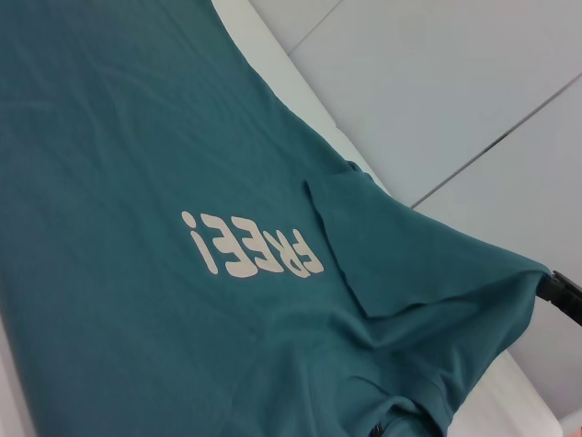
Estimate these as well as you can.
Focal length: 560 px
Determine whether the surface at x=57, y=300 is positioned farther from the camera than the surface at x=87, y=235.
No.
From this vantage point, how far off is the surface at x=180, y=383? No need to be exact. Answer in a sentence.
Its depth is about 0.26m.
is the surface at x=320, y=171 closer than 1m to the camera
Yes.
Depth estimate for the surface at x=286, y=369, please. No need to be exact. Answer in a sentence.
It's about 0.34m away.
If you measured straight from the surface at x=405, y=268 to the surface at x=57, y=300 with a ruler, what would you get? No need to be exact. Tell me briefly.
Estimated: 0.34m.
